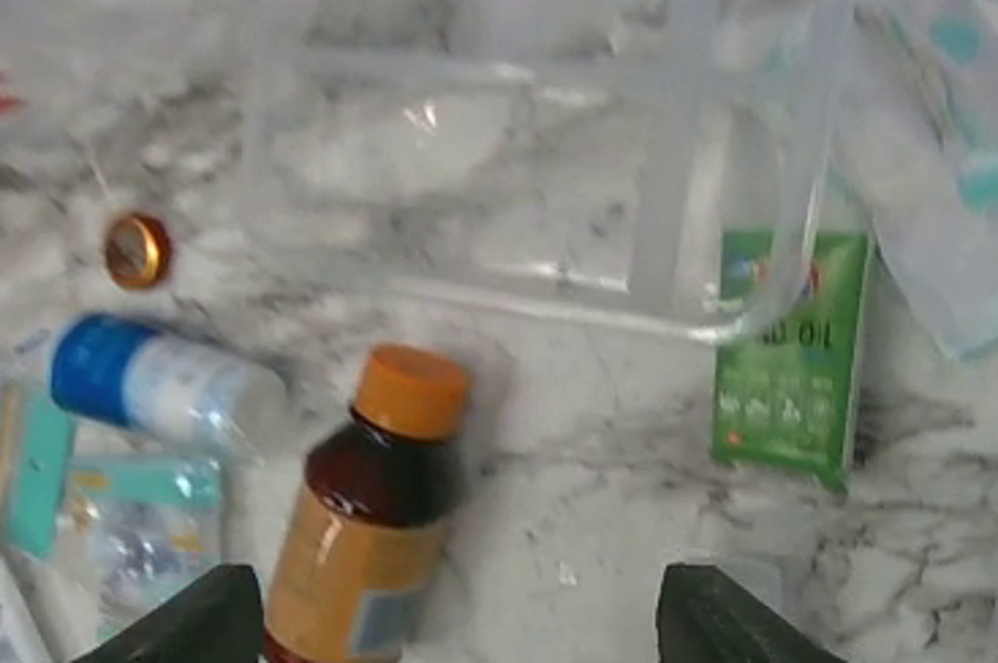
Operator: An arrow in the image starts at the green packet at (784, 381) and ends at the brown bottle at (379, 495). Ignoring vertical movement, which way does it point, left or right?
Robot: left
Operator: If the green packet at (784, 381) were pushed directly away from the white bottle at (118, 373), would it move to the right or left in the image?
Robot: right
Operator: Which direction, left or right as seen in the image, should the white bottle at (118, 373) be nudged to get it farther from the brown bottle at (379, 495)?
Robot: left
